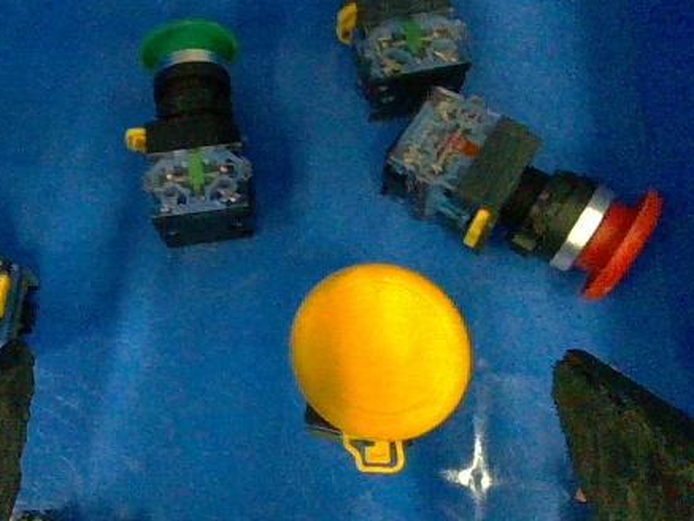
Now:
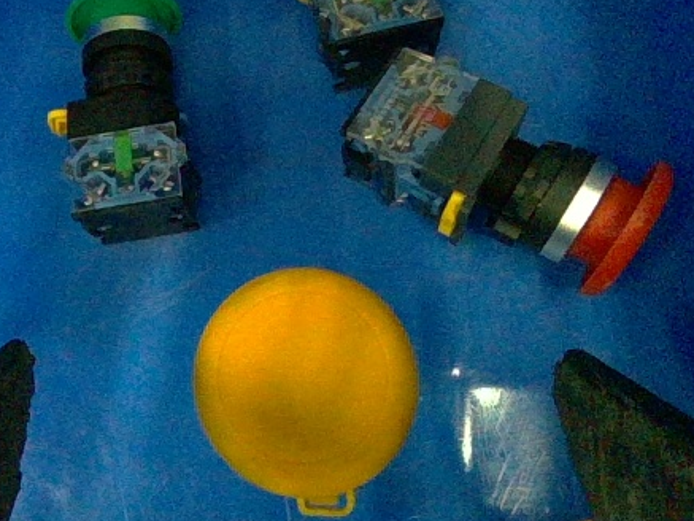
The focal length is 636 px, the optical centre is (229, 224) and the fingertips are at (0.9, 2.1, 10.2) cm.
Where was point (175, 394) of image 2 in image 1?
[235, 377]
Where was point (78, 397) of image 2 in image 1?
[149, 380]
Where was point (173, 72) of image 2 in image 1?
[230, 97]
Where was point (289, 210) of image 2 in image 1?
[333, 221]
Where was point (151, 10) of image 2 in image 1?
[215, 44]
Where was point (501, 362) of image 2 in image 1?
[515, 355]
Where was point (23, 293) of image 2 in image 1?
[94, 287]
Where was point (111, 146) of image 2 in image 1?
[185, 162]
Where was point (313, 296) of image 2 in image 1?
[387, 285]
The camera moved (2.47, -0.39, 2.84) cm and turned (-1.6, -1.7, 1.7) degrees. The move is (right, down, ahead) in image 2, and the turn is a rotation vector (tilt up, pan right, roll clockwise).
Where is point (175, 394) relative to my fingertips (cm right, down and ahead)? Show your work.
In image 1: (235, 377)
Lens distortion: small
Without the rotation = (235, 377) rotated by (1.6, 1.7, -1.7) degrees = (258, 358)
Disparity in x = 258 − 175 = 83 px
Pixels from centre = 258 − 229 = 29 px
Depth = (focal length × move right − pixels from centre × move ahead) ÷ disparity = (636 × 2.47 − 29 × 2.84) ÷ 83 = (1570.92 − 82.36) ÷ 83 = 1488.56 ÷ 83 = 17.9 cm
Right of the camera = (x − centre x) × depth ÷ focal length = (175 − 229) × 17.9 ÷ 636 = -1.5 cm
Down from the camera = (y − centre y) × depth ÷ focal length = (394 − 224) × 17.9 ÷ 636 = 4.8 cm
From the fingertips = (right, down, depth) − fingertips = (-1.5, 4.8, 17.9) − (0.9, 2.1, 10.2) = (-2.4, 2.7, 7.7) cm
Between the fingers? no
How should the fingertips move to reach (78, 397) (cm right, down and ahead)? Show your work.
In image 1: (149, 380)
Lens distortion: small
Without the rotation = (149, 380) rotated by (1.6, 1.7, -1.7) degrees = (173, 363)
Disparity in x = 173 − 78 = 95 px
Pixels from centre = 173 − 229 = -56 px
Depth = (focal length × move right − pixels from centre × move ahead) ÷ disparity = (636 × 2.47 − (-56) × 2.84) ÷ 95 = (1570.92 − (-159.04)) ÷ 95 = 1729.96 ÷ 95 = 18.2 cm
Right of the camera = (x − centre x) × depth ÷ focal length = (78 − 229) × 18.2 ÷ 636 = -4.3 cm
Down from the camera = (y − centre y) × depth ÷ focal length = (397 − 224) × 18.2 ÷ 636 = 5.0 cm
From the fingertips = (right, down, depth) − fingertips = (-4.3, 5.0, 18.2) − (0.9, 2.1, 10.2) = (-5.2, 2.9, 8.0) cm
Between the fingers? no
